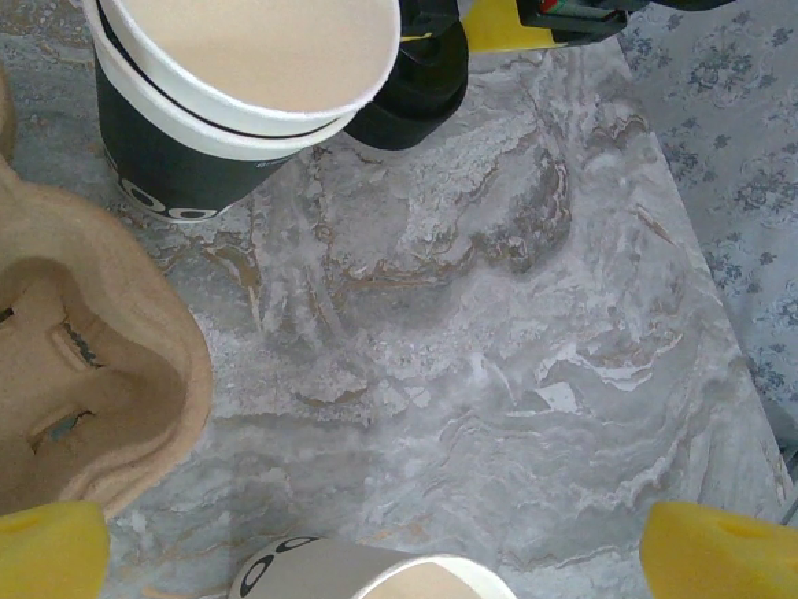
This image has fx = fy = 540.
Input: How far left or right should I steer the arm to line up with the carrier located at column 44, row 370? I need it in cm. Write numbers in words.
Output: Left: twelve centimetres
Input: In gripper-forward terms, how far away is the carrier located at column 44, row 370 from the tips? I need it in cm. Write numbers in words.
Output: Ten centimetres
